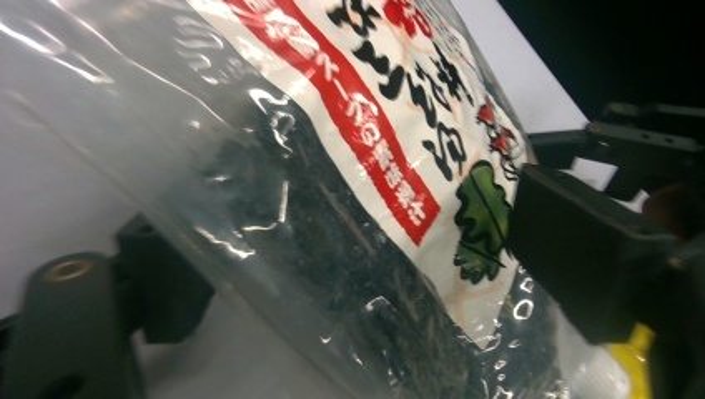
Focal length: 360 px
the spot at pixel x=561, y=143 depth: 7.6 inches
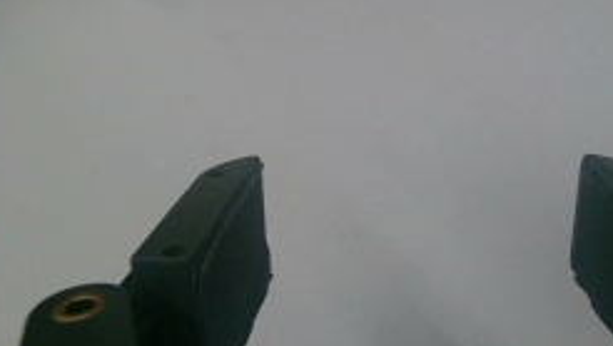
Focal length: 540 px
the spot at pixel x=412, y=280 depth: 6.2 inches
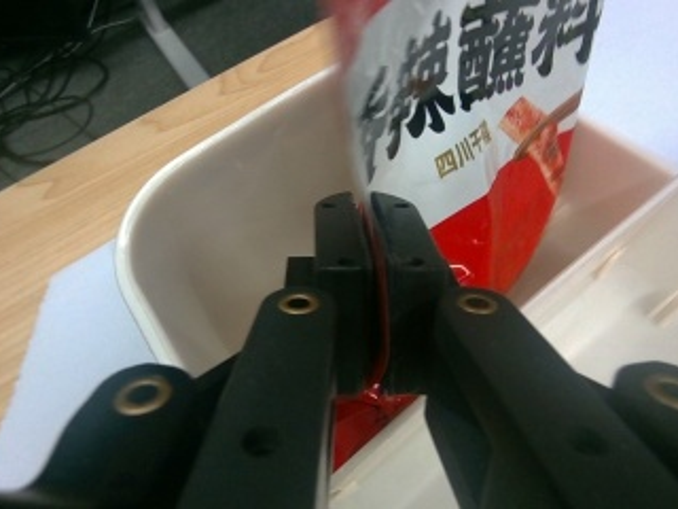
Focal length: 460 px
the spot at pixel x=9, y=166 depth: 45.3 inches
